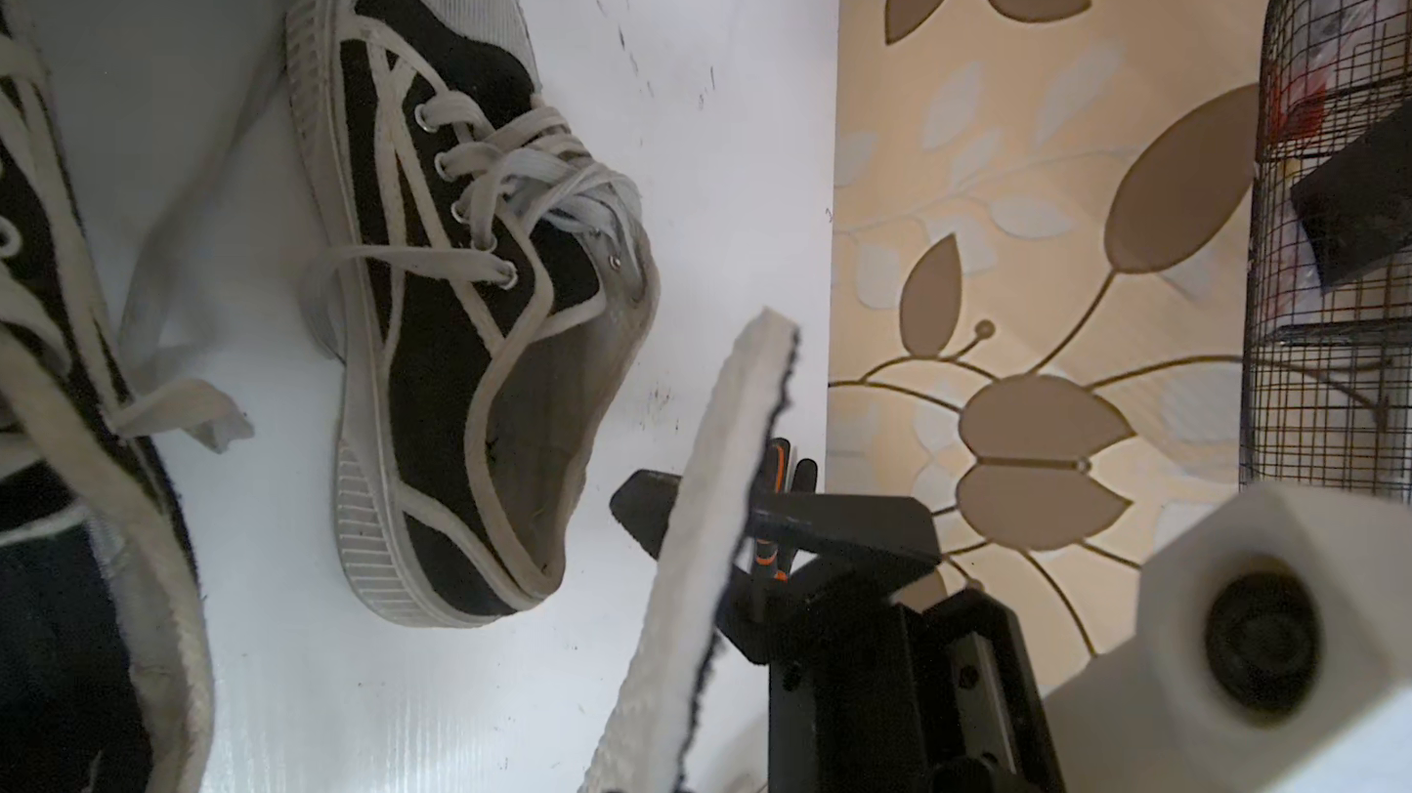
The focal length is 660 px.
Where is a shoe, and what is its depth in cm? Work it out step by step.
Pixel: (480, 293)
Edge pixels: (314, 265), (639, 218)
Apparent span = sqrt((639 - 314)^2 + (265 - 218)^2) = 328 px
Actual span ≈ 10.6 cm
Depth = focal length * actual span / apparent span = 660 * 10.6 / 328 = 21.3 cm
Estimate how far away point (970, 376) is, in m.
0.62
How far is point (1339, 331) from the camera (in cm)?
38.4
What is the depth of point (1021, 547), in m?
0.60
